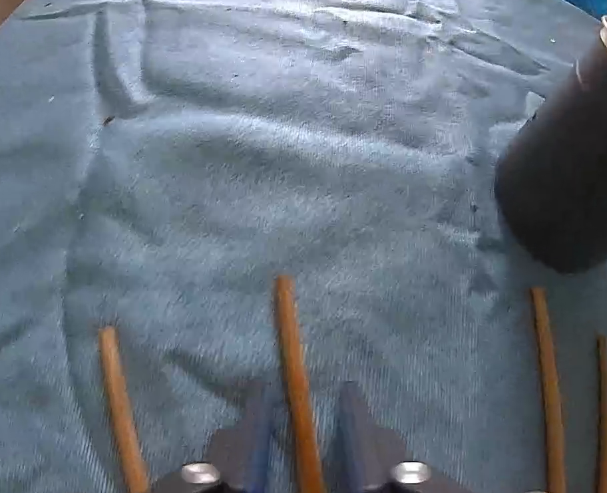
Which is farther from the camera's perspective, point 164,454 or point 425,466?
point 164,454

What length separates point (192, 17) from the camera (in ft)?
0.688

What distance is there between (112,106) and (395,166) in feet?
0.439

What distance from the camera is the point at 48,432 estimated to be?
107 mm

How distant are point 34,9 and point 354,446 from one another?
324 millimetres

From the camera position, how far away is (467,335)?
0.144 meters

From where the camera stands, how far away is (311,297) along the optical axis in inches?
5.60

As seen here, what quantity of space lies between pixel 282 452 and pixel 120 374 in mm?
58

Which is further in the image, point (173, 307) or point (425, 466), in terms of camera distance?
point (173, 307)

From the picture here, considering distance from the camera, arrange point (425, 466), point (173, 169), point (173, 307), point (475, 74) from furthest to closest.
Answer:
1. point (475, 74)
2. point (173, 169)
3. point (173, 307)
4. point (425, 466)

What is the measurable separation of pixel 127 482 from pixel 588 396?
18.5 centimetres

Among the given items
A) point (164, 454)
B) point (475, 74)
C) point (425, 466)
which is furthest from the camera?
point (475, 74)

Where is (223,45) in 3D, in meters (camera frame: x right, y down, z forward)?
(-0.042, -0.109, 0.199)

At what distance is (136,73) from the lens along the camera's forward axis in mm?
183

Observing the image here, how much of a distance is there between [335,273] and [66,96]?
0.521 ft

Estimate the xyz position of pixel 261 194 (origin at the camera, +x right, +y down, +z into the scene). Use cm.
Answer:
(-1.6, -2.0, 15.8)

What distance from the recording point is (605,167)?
115 mm

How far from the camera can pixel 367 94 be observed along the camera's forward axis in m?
0.194

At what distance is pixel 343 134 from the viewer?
17.9 centimetres

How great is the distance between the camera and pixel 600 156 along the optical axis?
0.115m

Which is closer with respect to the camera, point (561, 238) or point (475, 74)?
point (561, 238)

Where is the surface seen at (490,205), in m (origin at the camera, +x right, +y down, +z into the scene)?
(0.085, -0.020, 0.173)

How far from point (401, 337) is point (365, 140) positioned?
8.9cm
